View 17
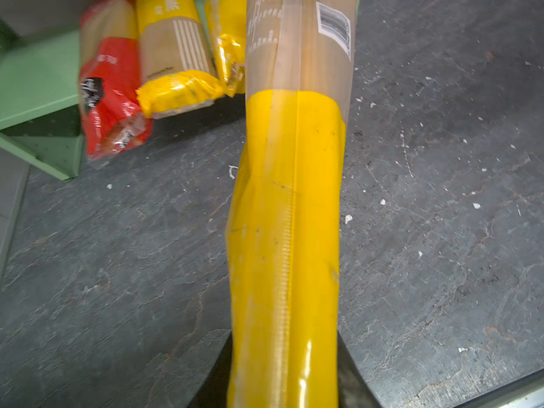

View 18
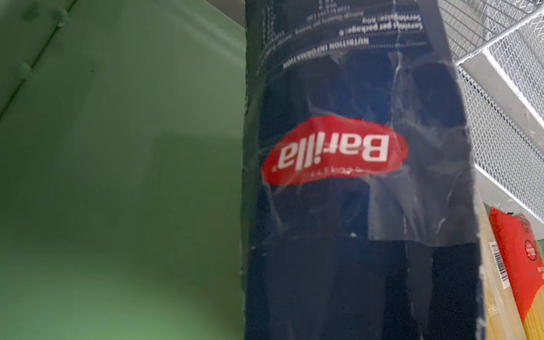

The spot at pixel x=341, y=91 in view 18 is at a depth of 7.7 centimeters.
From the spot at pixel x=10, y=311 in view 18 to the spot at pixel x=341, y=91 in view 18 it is 26.8 centimeters.
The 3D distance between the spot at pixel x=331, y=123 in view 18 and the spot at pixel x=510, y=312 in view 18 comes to 27.4 centimeters.
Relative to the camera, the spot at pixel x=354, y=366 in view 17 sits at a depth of 6.5 centimeters.
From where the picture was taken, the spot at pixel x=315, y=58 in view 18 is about 8.3 centimeters away.
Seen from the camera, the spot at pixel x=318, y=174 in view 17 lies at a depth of 8.4 centimeters.
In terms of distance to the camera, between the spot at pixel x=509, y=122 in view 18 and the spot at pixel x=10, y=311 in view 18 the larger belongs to the spot at pixel x=509, y=122 in view 18.
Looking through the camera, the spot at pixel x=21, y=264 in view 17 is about 34.6 centimeters away.
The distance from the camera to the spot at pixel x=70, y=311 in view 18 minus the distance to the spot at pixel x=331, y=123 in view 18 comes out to 20.1 centimeters.
